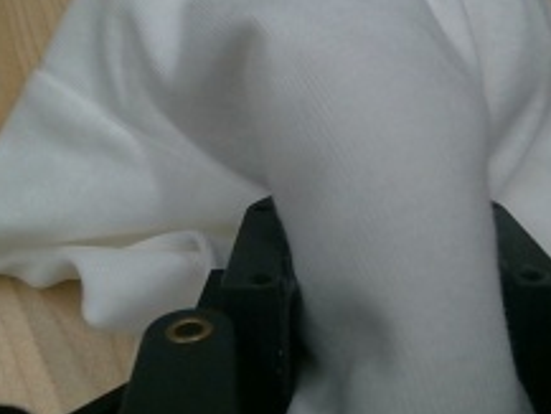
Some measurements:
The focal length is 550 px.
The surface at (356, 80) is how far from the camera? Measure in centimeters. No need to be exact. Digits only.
7
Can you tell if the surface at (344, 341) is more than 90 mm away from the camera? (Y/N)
N
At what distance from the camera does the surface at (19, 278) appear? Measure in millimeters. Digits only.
124
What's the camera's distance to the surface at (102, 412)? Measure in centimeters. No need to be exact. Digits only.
7
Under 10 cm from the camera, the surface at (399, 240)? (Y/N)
Y
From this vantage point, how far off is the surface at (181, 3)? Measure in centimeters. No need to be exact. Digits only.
9
